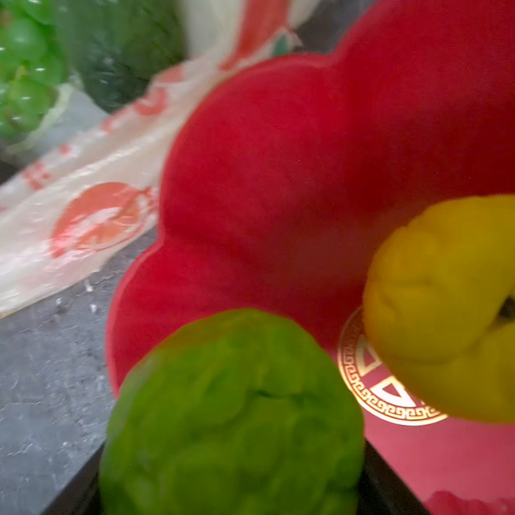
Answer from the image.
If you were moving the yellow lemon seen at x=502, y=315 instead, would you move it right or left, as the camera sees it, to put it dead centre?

Left.

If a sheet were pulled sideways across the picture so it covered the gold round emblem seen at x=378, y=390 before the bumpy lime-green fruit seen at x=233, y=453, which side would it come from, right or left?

Right.

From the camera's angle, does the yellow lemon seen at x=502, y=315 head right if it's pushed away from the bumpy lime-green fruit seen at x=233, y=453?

Yes.

